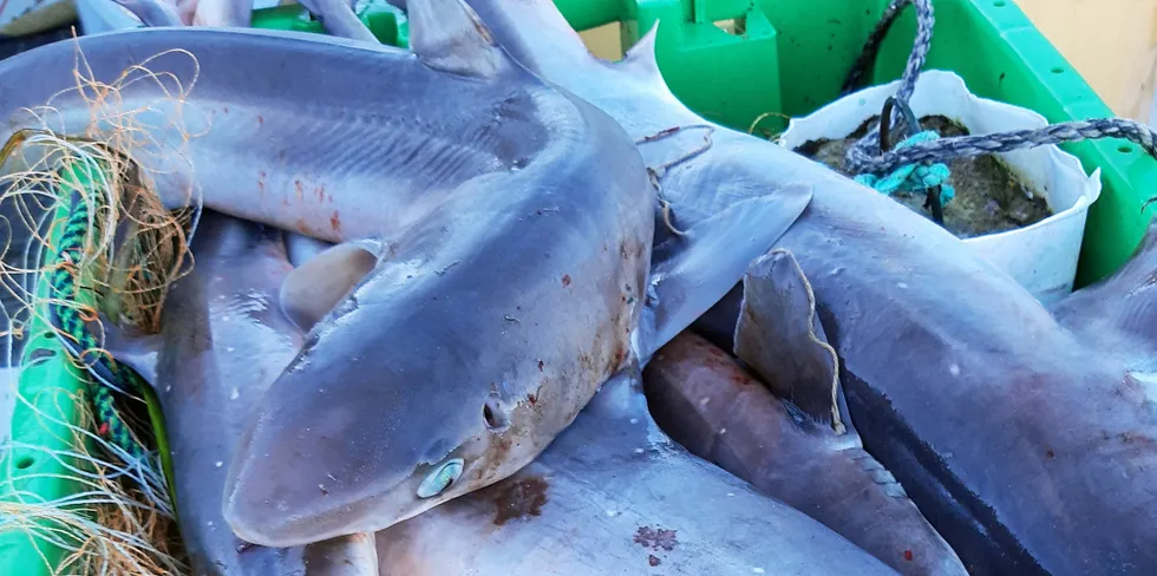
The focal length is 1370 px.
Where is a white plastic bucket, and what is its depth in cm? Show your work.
Pixel: (1034, 167)
Opposite edges: (860, 91), (1082, 237)
Size in the image = √((1082 − 860)² + (237 − 91)²) = 266 px
Physical size ≈ 19.0 cm
Distance from the camera = focal length × physical size / size in the image = 1370 × 19.0 / 266 = 97.9 cm
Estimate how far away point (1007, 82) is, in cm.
107.0
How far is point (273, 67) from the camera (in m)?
0.947
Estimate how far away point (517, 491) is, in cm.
72.6
